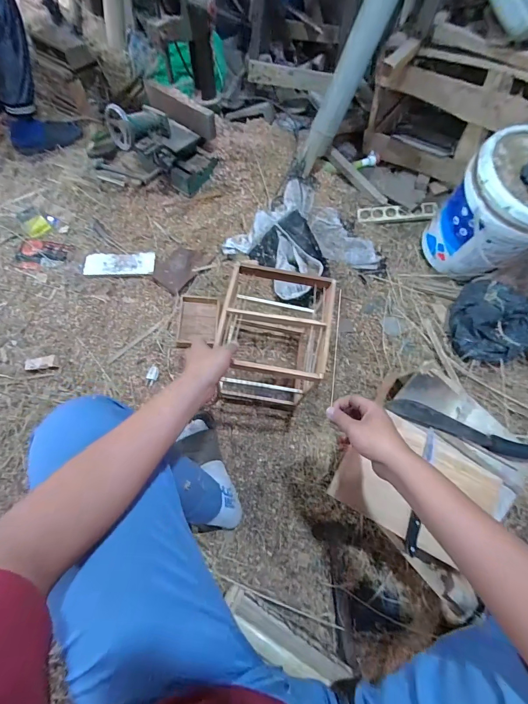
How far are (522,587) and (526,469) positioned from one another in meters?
0.509

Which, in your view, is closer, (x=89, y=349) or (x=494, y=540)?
(x=494, y=540)

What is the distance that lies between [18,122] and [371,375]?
1.610 meters

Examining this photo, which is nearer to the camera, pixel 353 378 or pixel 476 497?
pixel 476 497

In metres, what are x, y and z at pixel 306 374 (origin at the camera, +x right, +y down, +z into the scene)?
(0.081, 0.044, 0.644)

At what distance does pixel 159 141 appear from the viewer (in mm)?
1071

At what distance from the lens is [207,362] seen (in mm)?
473

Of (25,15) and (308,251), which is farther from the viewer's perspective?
(25,15)

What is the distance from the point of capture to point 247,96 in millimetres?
1337

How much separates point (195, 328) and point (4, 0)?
44.79 inches

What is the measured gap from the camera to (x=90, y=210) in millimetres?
1205

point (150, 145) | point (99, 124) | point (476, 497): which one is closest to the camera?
point (476, 497)

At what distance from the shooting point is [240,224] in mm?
1146

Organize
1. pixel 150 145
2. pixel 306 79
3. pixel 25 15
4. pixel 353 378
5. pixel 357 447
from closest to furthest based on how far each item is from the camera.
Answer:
1. pixel 357 447
2. pixel 353 378
3. pixel 150 145
4. pixel 306 79
5. pixel 25 15

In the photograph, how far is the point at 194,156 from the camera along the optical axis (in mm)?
1124

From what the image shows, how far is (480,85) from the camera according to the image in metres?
0.938

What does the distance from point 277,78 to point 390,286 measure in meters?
0.893

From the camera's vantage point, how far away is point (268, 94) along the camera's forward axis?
1351 millimetres

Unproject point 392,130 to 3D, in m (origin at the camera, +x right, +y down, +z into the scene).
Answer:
(0.464, -0.802, 1.224)

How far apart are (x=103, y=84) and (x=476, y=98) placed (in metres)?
1.454

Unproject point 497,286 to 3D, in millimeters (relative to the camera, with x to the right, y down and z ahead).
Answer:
(680, -191, 984)

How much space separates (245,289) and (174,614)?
0.820 meters

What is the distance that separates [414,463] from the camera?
0.420 m
